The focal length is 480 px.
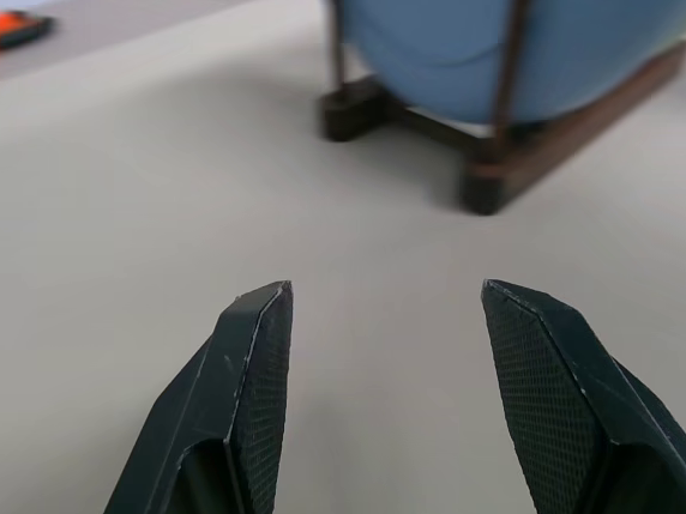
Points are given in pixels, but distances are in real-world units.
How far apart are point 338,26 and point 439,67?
0.201 ft

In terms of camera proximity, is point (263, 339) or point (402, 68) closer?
point (263, 339)

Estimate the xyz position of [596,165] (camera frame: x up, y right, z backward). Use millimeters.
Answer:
(45, 124, -229)

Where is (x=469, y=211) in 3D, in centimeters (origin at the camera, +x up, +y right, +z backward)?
(2.0, 5.6, -20.9)

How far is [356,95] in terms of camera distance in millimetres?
253

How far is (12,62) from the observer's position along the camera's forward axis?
0.39 metres

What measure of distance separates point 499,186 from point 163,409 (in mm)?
165

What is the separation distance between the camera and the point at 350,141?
256 millimetres

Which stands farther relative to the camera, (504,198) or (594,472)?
(504,198)

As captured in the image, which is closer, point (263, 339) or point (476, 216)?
point (263, 339)

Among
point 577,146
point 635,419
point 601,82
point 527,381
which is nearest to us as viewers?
point 635,419

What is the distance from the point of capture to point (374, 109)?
0.26m

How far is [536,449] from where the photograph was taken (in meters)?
0.08

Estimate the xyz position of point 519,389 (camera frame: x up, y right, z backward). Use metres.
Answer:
(-0.024, 0.032, -0.084)

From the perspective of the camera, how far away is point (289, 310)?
9.7 cm

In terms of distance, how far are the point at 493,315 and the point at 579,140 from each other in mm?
171

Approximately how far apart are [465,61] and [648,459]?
0.17 meters

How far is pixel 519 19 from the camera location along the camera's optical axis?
158 mm

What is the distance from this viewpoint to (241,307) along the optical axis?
0.08 metres

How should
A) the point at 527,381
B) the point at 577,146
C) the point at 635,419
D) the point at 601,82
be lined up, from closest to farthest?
the point at 635,419
the point at 527,381
the point at 601,82
the point at 577,146

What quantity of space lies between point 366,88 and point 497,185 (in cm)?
10.4

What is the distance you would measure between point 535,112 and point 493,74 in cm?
2.6

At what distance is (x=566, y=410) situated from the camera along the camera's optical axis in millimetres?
66
